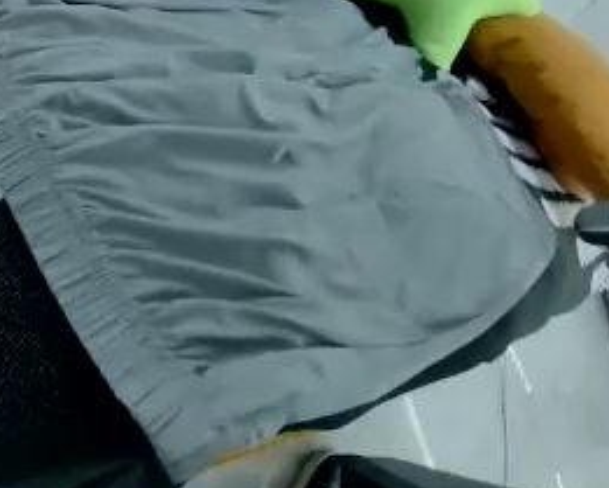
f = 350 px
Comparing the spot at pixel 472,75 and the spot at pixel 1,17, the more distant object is the spot at pixel 472,75.
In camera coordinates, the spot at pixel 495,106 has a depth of 0.56 m.
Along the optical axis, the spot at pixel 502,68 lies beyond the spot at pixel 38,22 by 0.36 m.
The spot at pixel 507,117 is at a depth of 0.56 m.
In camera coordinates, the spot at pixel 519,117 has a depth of 0.55 m.
